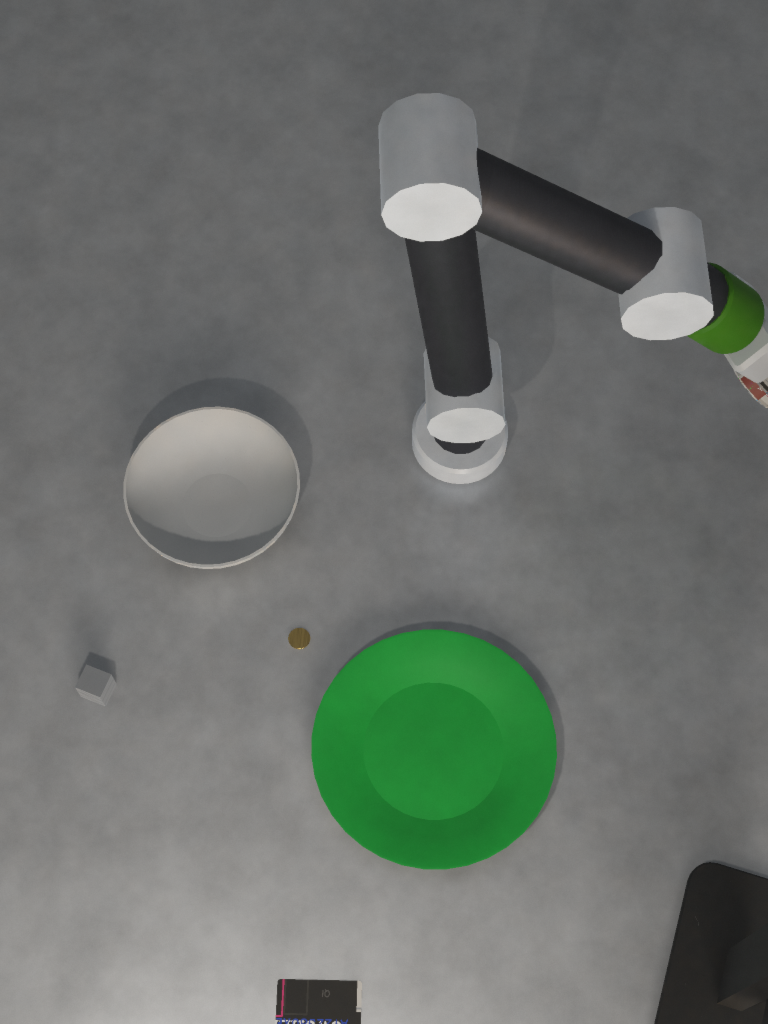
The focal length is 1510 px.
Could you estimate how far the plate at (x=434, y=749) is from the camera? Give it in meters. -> 1.63 m
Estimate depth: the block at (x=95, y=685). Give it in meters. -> 1.63 m
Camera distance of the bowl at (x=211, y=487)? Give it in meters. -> 1.76 m
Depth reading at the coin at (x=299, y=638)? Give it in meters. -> 1.68 m
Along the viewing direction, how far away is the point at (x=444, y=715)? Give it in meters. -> 1.65 m
